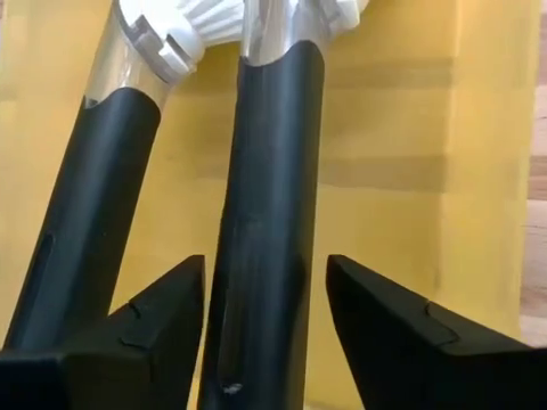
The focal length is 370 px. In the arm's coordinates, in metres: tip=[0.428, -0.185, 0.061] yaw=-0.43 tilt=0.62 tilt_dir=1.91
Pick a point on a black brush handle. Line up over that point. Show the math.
Black brush handle: at (266, 171)
Where the gripper would land: (272, 267)
Gap right in the picture ≈ -0.001 m
Gap up in the picture ≈ 0.028 m
Picture right, in the arm's axes = (cos(yaw), sin(yaw)) = (cos(-0.43), sin(-0.43)) = (0.909, -0.417)
Picture up, in the arm's axes = (-sin(yaw), cos(yaw)) = (0.417, 0.909)
Move = gap right × picture right + gap up × picture up = -0.001 × (0.909, -0.417) + 0.028 × (0.417, 0.909) = (0.011, 0.026) m
Target = tip + move = (0.428, -0.185) + (0.011, 0.026) = (0.439, -0.159) m
Length of the move = √(0.011² + 0.026²) = 0.028 m
Lined up before the move (within 0.02 m)? 0.028 ≥ 0.02, so no
